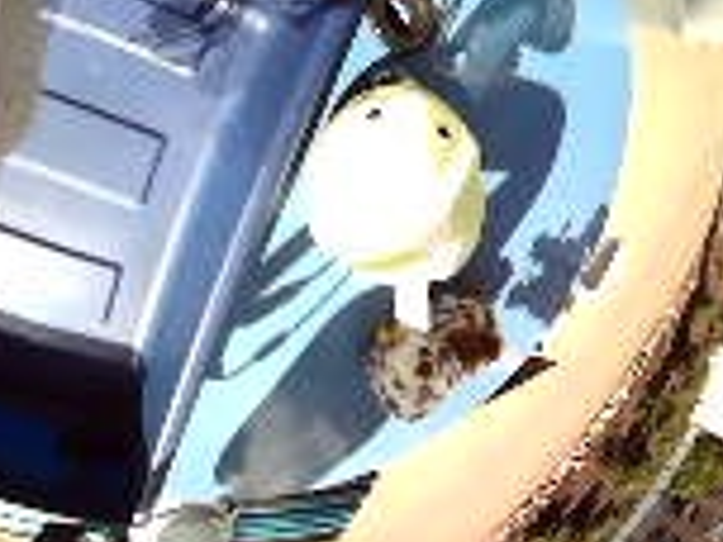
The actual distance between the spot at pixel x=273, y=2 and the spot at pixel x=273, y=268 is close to 202 mm.
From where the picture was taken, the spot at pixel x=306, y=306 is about 323 mm away.
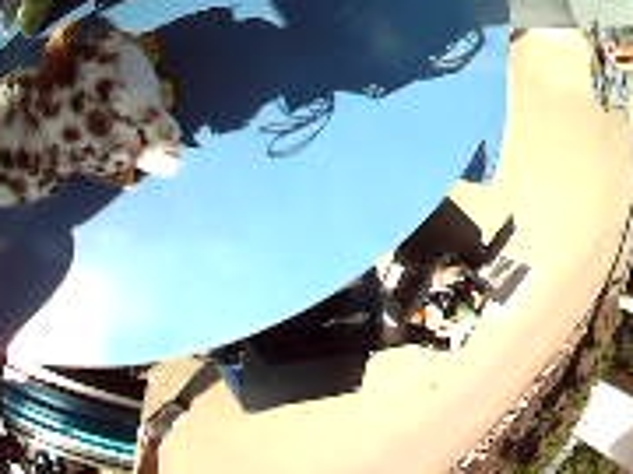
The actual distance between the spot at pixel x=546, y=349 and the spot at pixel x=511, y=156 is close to 3515 mm.
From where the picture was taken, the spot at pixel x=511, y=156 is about 1581 mm away.
